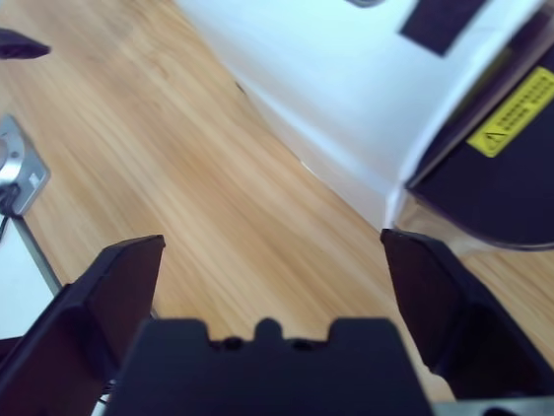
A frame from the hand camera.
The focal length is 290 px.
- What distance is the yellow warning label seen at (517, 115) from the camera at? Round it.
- The camera is 5 in from the yellow warning label seen at (517, 115).
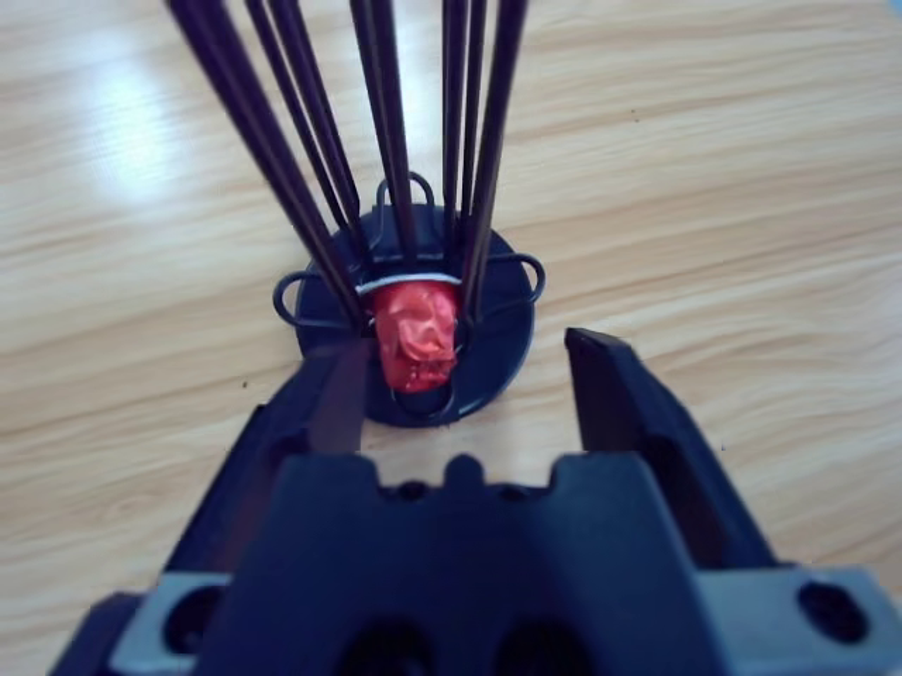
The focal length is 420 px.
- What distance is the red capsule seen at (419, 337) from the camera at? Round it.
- The camera is 5 in from the red capsule seen at (419, 337).
